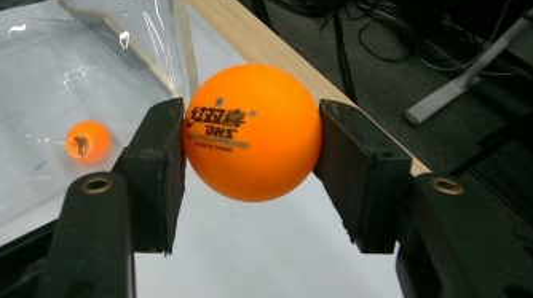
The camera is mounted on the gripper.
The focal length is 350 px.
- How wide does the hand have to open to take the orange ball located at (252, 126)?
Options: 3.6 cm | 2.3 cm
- 3.6 cm
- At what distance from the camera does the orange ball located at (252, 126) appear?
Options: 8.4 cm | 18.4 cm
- 8.4 cm
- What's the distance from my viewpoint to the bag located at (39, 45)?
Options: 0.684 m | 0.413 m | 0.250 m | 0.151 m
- 0.413 m
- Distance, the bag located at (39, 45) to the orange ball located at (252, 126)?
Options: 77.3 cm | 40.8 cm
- 40.8 cm
